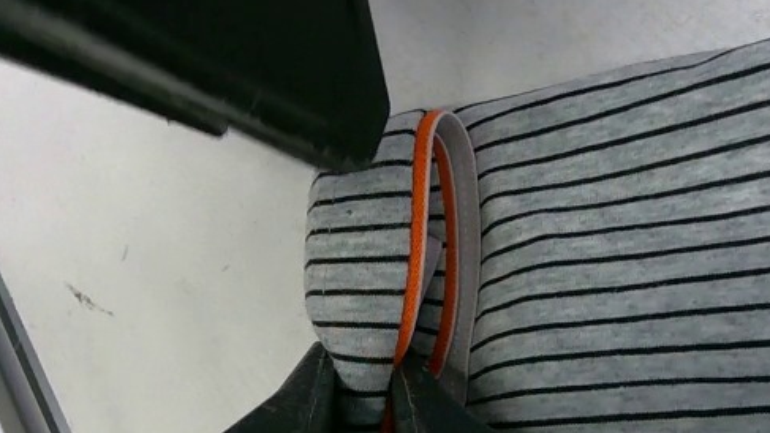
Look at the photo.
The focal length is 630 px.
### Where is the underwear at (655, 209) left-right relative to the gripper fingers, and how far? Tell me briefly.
That's 0.06 m to the right.

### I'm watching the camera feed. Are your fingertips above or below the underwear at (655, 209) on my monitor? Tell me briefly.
The fingertips appear below the underwear at (655, 209) in the frame.

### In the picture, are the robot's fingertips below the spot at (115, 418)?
No.

